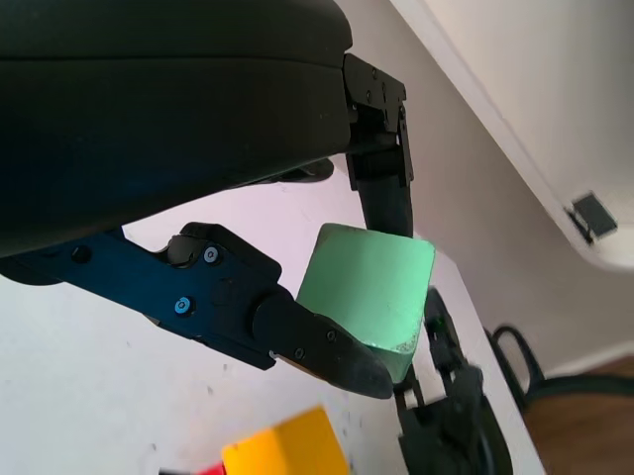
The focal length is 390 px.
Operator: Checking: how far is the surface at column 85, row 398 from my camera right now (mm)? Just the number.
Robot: 218
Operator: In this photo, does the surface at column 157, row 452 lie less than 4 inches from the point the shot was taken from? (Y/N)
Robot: N
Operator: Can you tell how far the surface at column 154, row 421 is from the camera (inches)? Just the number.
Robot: 9.4
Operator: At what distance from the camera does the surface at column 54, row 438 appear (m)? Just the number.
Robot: 0.198
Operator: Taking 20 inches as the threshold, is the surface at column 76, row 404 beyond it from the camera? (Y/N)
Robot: N
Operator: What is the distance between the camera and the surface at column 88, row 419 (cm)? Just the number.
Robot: 21.3
